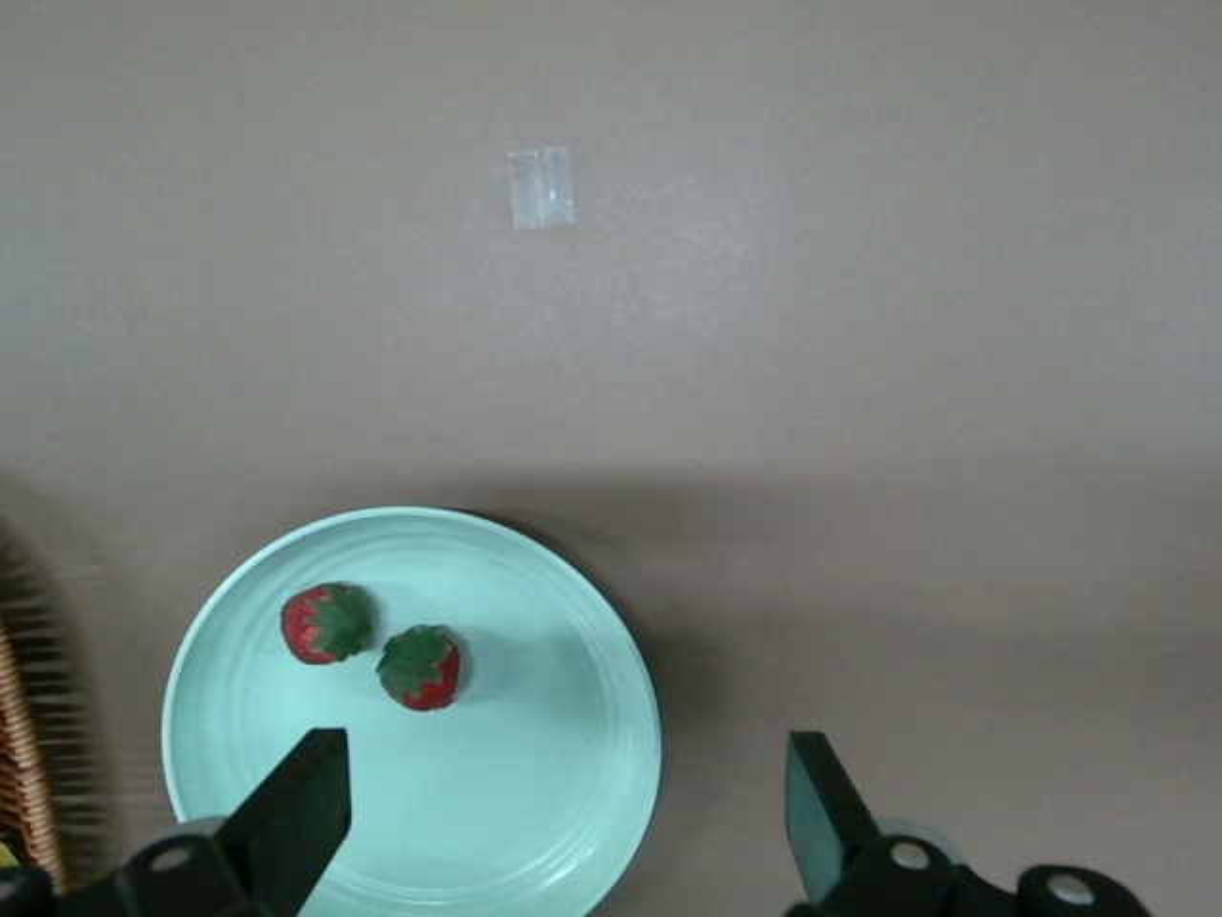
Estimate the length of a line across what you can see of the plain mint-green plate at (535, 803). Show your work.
Real size ≈ 19.4 cm
Edges: (163, 712), (657, 712)
Size in the image = 657 - 163 = 494 px
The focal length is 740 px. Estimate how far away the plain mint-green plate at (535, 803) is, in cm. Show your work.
Distance = focal length * real size / size in the image = 740 * 19.4 / 494 = 29.1 cm
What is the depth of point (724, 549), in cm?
30.9
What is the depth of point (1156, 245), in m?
0.293
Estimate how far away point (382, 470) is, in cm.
30.4
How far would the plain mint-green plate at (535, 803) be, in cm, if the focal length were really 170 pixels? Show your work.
Distance = focal length * real size / size in the image = 170 * 19.4 / 494 = 6.7 cm
